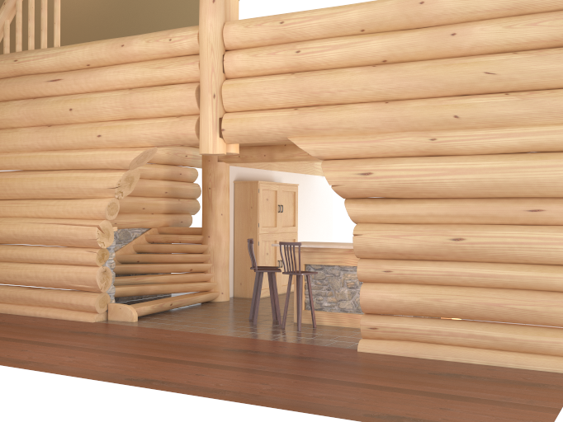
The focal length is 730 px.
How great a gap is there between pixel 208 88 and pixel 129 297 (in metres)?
5.54

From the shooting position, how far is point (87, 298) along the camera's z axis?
1157 cm

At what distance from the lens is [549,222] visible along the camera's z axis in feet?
27.8

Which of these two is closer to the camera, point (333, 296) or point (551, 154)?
point (551, 154)

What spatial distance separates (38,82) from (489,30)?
24.1 ft

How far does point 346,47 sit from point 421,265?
2992mm

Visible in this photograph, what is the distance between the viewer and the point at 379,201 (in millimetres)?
9440

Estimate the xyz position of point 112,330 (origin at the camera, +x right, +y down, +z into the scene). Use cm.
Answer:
(-250, 177, 1075)

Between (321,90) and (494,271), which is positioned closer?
(494,271)

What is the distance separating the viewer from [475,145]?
8.78 metres

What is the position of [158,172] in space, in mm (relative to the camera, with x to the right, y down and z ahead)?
(-2512, -781, 14823)

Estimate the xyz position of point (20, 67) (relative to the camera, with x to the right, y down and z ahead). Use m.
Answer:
(-4.45, -2.45, 12.35)

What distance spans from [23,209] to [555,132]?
8.54 m

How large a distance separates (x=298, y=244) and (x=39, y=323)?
167 inches

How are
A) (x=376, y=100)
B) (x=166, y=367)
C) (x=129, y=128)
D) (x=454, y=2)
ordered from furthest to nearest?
1. (x=129, y=128)
2. (x=376, y=100)
3. (x=454, y=2)
4. (x=166, y=367)

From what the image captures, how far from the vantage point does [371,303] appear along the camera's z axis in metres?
9.31

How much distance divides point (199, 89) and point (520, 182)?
4.73 meters

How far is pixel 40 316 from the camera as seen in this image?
11.9m

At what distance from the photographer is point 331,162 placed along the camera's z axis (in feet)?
31.7

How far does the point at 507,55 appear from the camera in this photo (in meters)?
8.66

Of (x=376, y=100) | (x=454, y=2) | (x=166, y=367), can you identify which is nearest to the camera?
(x=166, y=367)

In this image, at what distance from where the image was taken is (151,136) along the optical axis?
433 inches

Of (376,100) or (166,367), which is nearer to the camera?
(166,367)
